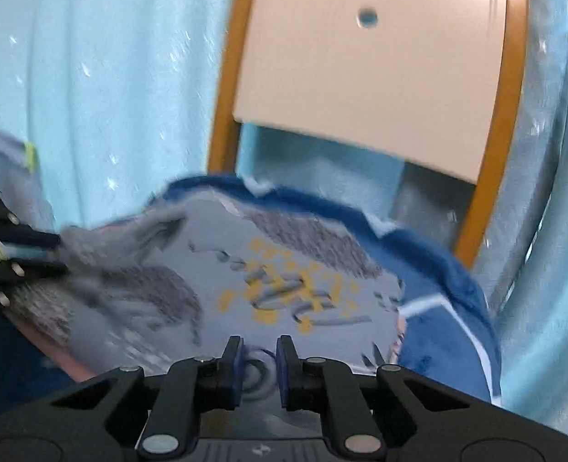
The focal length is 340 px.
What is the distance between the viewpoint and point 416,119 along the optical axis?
35.5 cm

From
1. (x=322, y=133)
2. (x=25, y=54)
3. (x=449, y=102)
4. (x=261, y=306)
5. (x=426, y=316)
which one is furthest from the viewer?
(x=25, y=54)

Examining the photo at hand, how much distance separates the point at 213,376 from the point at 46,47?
0.675 m

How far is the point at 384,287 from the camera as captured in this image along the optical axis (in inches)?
9.79

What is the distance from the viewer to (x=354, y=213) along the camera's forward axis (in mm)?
362

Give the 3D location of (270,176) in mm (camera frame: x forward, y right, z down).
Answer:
(492, -19, -79)

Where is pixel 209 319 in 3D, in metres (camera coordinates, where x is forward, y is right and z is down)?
(0.180, -0.040, 0.048)

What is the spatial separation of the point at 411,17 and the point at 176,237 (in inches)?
13.72

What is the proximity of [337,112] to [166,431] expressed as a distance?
396 millimetres

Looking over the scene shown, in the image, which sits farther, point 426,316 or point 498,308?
point 498,308

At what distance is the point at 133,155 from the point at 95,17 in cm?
25.2

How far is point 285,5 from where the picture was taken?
0.380m

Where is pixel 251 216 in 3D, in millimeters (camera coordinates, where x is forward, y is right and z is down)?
(267, -25, -11)

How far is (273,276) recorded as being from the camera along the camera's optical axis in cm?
21.6

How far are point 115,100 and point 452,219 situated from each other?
0.513 m

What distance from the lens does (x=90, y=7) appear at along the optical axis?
40.1 centimetres

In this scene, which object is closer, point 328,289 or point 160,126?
point 328,289

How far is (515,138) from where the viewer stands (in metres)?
0.321

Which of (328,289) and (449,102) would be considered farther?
(449,102)

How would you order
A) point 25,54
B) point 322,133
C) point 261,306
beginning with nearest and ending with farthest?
point 261,306
point 322,133
point 25,54

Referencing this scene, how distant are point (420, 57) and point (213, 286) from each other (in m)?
0.330

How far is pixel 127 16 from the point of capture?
1.325 feet

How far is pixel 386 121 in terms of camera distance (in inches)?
14.64
